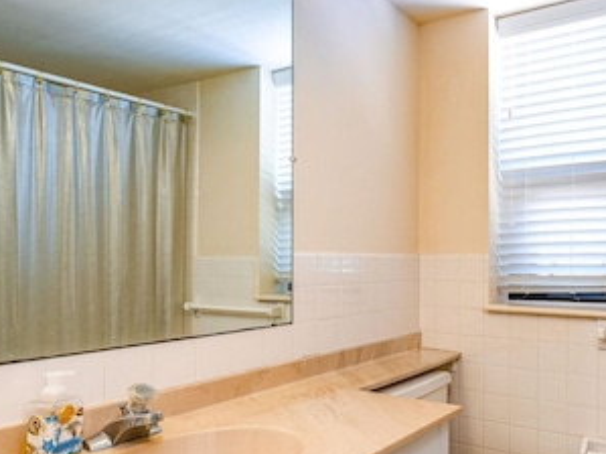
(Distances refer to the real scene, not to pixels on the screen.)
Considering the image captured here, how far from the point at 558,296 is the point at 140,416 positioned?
153 cm

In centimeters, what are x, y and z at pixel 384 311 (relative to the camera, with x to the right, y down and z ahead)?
(33, 34, 202)

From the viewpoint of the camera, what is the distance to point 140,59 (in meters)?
1.49

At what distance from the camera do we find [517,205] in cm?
204

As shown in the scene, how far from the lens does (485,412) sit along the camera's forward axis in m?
1.95

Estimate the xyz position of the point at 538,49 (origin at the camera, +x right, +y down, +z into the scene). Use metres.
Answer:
(0.96, -0.72, 2.05)

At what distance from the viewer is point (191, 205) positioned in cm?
155

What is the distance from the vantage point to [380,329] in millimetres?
1988

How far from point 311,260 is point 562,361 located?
101cm

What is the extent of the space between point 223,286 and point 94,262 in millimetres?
350

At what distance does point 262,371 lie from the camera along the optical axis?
61.1 inches

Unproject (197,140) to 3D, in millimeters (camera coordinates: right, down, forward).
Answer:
(-263, -225, 1581)

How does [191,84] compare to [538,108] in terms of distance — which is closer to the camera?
[191,84]

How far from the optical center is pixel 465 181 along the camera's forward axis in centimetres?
213

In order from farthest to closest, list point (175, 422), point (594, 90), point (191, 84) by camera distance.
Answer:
1. point (594, 90)
2. point (191, 84)
3. point (175, 422)

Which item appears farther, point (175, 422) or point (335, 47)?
point (335, 47)

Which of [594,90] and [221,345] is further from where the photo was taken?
[594,90]

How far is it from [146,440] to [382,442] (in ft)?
1.65

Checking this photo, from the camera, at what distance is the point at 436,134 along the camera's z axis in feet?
7.35

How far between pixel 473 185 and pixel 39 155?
1494 mm

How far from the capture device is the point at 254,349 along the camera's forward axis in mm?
1568

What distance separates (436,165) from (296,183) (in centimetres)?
77

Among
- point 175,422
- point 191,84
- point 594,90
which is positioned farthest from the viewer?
point 594,90
